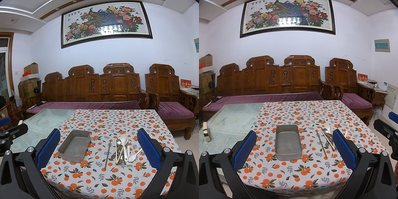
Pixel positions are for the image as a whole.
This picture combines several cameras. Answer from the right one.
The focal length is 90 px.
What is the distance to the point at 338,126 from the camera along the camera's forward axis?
1.956ft

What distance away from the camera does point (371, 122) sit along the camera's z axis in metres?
1.37

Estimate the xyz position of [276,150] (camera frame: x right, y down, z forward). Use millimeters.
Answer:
(-103, 241, 395)

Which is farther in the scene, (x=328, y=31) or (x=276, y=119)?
(x=328, y=31)

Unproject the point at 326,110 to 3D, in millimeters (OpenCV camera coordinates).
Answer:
(242, 95, 801)

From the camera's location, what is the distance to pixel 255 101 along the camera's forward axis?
125.6 cm

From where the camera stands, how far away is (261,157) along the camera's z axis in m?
0.36

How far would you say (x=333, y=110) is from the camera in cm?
79.7

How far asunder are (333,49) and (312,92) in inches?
35.65

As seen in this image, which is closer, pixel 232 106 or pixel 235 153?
pixel 235 153

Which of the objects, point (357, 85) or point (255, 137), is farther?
point (357, 85)

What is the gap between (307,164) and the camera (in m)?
0.34

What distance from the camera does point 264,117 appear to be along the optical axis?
27.09 inches

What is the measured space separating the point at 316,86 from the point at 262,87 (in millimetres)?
946

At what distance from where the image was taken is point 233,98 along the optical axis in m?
1.37

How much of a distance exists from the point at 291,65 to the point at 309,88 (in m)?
0.50

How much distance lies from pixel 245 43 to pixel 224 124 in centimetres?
153.5
